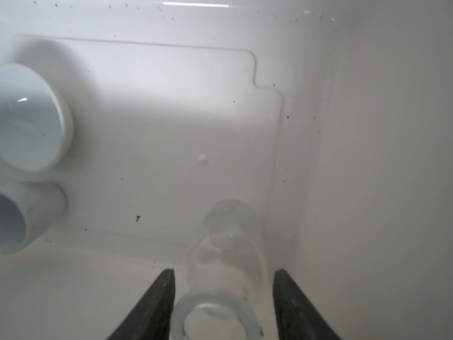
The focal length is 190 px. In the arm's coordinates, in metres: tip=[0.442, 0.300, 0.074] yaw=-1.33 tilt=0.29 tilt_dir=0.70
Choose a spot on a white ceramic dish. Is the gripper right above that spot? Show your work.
White ceramic dish: pixel (21, 110)
Where the gripper would land: (232, 223)
Offset right in the image ≈ -0.142 m
Offset up in the image ≈ 0.078 m
Image right, in the arm's axes = (cos(yaw), sin(yaw)) = (cos(-1.33), sin(-1.33)) = (0.238, -0.971)
Image up, in the arm's axes = (-sin(yaw), cos(yaw)) = (0.971, 0.238)
Move = offset right × image right + offset up × image up = -0.142 × (0.238, -0.971) + 0.078 × (0.971, 0.238) = (0.042, 0.156) m
New position = tip + move = (0.442, 0.300) + (0.042, 0.156) = (0.484, 0.456) m
Length of the move = √(0.042² + 0.156²) = 0.162 m
Lined up (within 0.02 m)? 0.162 ≥ 0.02, so no
